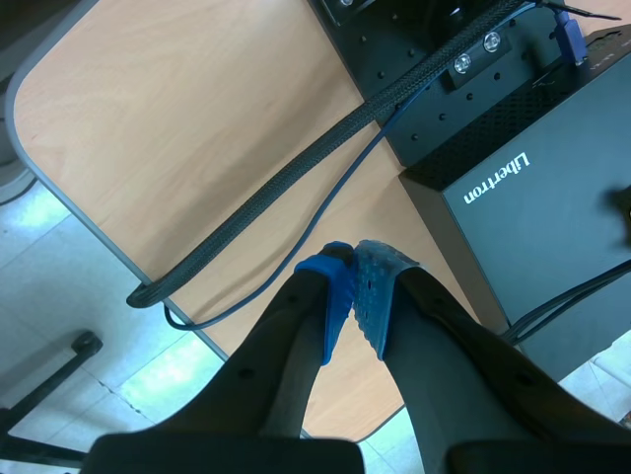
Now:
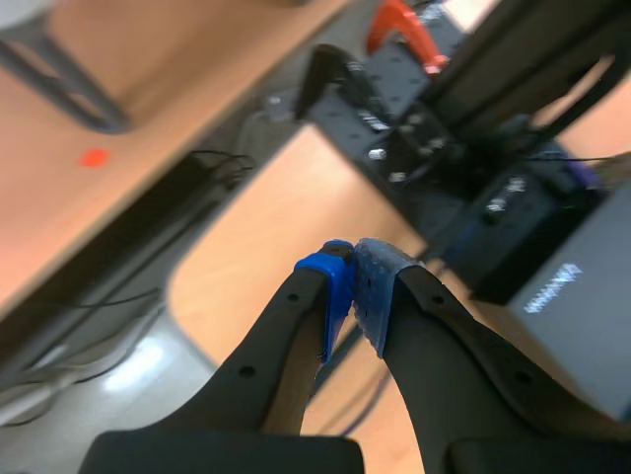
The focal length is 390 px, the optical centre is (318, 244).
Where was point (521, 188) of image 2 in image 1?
[492, 47]
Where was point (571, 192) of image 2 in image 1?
[552, 65]
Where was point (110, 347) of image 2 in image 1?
[5, 176]
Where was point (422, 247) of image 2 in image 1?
[359, 104]
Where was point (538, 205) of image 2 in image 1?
[509, 75]
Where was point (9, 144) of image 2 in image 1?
out of view
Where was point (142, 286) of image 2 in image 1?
hidden
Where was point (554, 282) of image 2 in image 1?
[500, 172]
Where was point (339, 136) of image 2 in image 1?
out of view
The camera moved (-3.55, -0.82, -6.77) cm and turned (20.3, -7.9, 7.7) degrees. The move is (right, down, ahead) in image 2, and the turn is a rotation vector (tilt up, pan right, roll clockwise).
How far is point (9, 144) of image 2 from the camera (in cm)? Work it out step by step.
In image 1: out of view, so can't triangulate
Depth ≈ 37.7 cm
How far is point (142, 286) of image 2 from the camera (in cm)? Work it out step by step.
In image 1: hidden, so can't triangulate
Depth ≈ 64.9 cm
